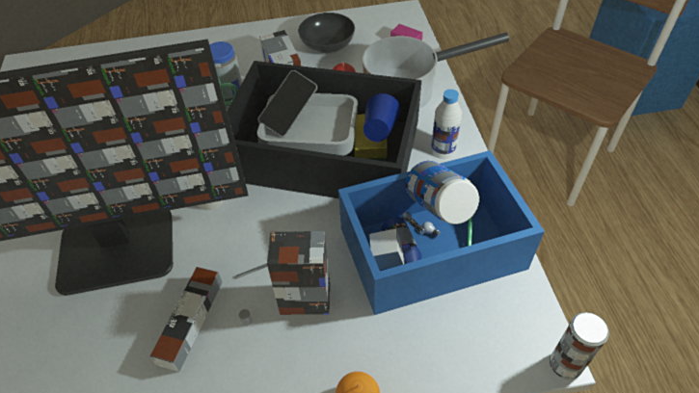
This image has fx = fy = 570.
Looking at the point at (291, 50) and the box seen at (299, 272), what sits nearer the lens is the box seen at (299, 272).
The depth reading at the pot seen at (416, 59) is 139.0 cm.
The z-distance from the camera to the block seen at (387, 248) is 97.9 cm.
